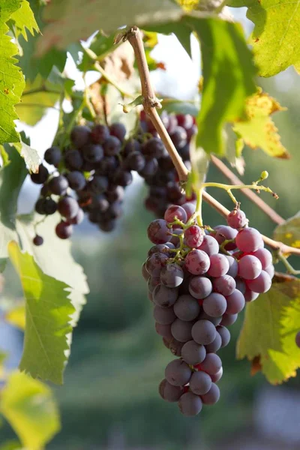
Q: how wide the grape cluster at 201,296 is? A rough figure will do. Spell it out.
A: Eight centimetres.
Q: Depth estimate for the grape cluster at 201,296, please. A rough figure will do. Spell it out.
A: Fifty-five centimetres.
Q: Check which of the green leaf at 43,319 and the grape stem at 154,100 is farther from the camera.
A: The green leaf.
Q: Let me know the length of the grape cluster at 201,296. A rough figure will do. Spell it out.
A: Fourteen centimetres.
